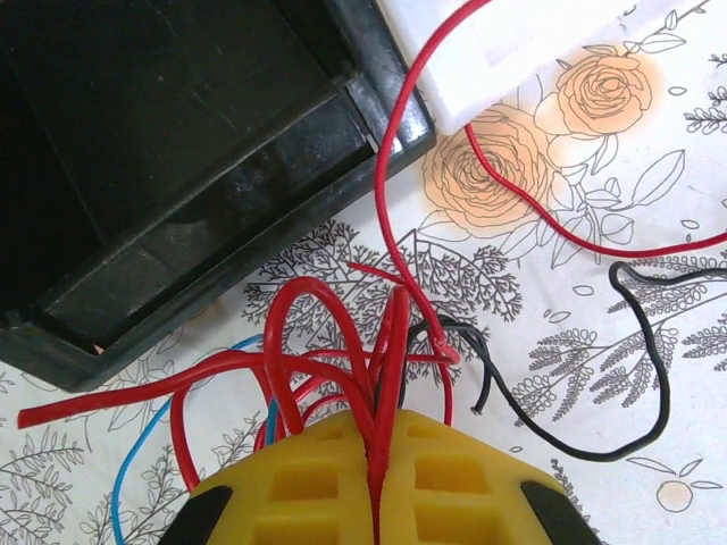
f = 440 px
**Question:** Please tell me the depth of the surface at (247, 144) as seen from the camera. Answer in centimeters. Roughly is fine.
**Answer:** 10 centimeters

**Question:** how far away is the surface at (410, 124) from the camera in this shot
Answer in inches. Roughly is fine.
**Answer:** 4 inches

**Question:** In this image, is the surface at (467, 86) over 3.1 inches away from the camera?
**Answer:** yes

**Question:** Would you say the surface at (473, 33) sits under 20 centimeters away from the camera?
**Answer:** yes

